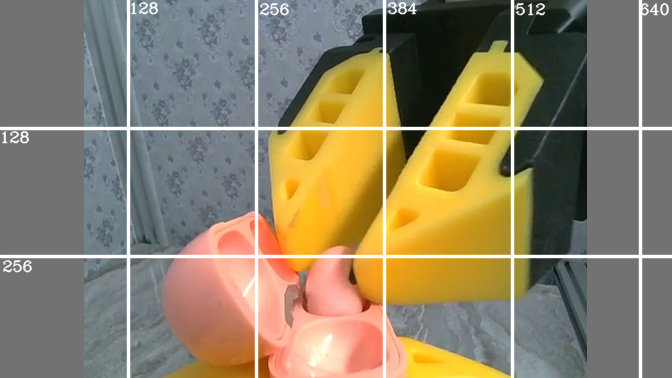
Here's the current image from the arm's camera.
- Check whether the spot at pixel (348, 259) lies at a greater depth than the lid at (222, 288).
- Yes.
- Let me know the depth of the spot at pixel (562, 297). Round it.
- 57 centimeters.
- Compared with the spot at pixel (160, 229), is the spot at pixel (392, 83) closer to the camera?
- Yes.
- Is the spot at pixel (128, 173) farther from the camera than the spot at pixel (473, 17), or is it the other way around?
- The spot at pixel (128, 173).
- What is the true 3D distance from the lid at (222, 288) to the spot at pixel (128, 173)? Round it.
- 79 centimeters.
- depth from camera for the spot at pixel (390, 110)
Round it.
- 12 centimeters.
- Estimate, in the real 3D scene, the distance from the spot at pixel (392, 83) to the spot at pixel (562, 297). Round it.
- 56 centimeters.
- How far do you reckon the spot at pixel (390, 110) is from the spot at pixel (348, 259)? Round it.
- 5 centimeters.
